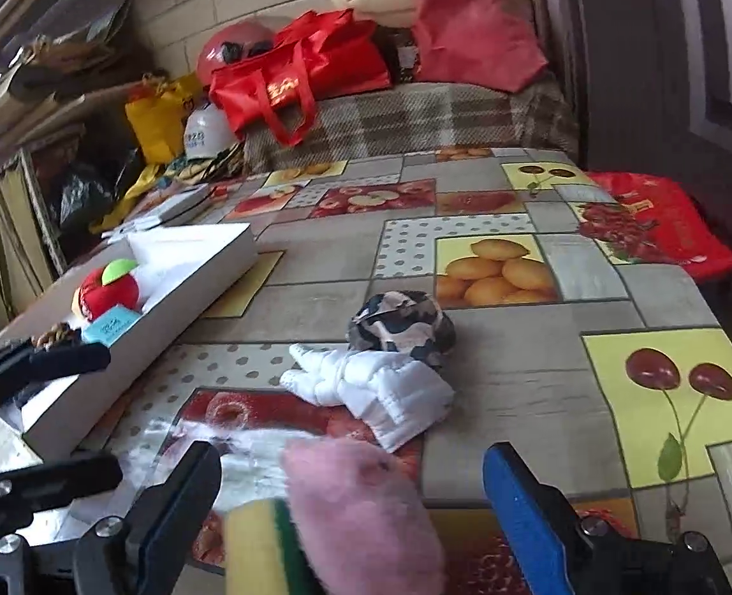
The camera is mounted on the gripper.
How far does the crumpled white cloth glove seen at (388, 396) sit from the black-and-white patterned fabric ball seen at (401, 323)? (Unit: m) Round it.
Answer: 0.06 metres
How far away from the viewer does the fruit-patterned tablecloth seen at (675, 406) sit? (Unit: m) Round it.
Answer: 0.17 metres
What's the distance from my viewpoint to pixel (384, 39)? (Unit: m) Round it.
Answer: 0.82 metres
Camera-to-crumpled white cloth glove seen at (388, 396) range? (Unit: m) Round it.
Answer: 0.18 metres
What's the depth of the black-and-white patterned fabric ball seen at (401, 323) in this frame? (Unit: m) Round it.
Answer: 0.23 metres
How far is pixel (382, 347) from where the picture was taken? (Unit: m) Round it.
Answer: 0.22 metres
